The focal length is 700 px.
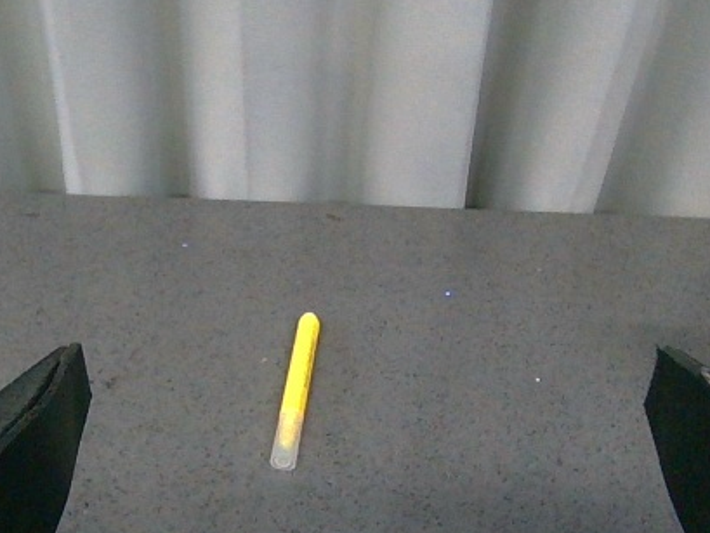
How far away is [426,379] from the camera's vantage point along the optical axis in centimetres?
48.3

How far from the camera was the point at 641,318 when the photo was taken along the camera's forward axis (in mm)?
564

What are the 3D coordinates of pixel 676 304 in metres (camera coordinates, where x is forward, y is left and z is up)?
(0.585, -0.260, -0.030)

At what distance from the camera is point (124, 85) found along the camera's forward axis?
59.4 centimetres

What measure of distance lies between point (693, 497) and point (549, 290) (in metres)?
0.502

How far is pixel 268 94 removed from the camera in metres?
0.605

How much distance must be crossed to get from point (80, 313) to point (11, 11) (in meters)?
0.278

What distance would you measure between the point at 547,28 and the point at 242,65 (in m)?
0.268

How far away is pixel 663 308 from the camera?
57.9 cm

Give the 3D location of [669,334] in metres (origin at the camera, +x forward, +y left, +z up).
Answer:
(0.551, -0.239, -0.051)

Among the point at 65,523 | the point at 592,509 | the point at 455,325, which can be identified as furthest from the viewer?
the point at 455,325

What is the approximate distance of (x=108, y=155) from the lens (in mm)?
627

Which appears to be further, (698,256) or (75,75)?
(698,256)

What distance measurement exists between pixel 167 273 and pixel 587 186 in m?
0.409

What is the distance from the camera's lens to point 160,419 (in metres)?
0.431

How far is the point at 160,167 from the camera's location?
658mm

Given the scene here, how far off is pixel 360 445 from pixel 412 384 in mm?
66

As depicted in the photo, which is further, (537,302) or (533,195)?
(533,195)

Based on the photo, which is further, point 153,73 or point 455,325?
point 153,73

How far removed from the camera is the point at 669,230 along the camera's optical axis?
68.7cm

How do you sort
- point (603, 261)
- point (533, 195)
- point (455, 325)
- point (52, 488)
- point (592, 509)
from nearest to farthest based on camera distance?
1. point (52, 488)
2. point (592, 509)
3. point (455, 325)
4. point (603, 261)
5. point (533, 195)

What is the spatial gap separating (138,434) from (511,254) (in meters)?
0.357

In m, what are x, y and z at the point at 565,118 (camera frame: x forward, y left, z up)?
(0.636, -0.189, 0.134)
